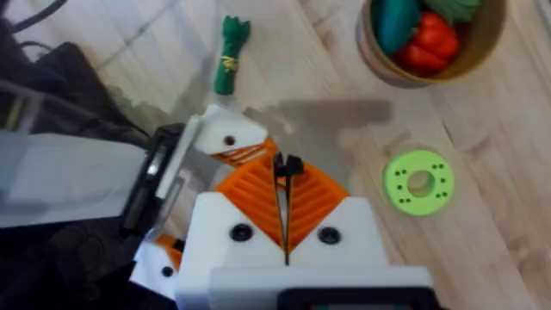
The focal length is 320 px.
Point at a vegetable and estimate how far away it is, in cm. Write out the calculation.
Position in the image: (229, 52)
Endpoints: (226, 94), (237, 17)
Size in pixels = sqrt((237 - 226)^2 + (94 - 17)^2) = 78 px
Physical size: about 9.7 cm
Distance = focal length * physical size / size in pixels = 320 * 9.7 / 78 = 39.8 cm
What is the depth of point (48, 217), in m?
0.198
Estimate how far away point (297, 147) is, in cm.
43.6
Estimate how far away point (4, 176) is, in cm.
16.8
